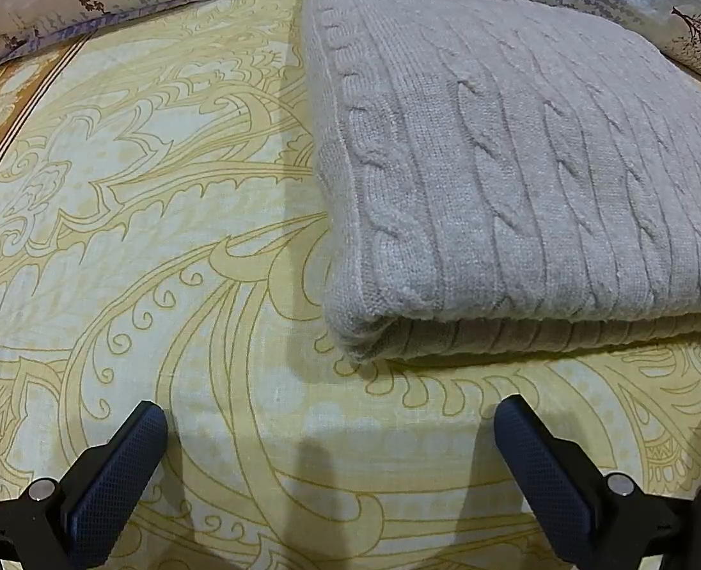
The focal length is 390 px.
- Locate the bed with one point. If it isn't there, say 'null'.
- (109, 273)
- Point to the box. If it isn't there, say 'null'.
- null
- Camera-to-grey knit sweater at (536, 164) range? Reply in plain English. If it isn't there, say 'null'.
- The camera depth at the grey knit sweater at (536, 164) is 9.2cm.
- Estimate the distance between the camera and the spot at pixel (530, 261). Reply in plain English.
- The range from the camera to the spot at pixel (530, 261) is 8.4cm.
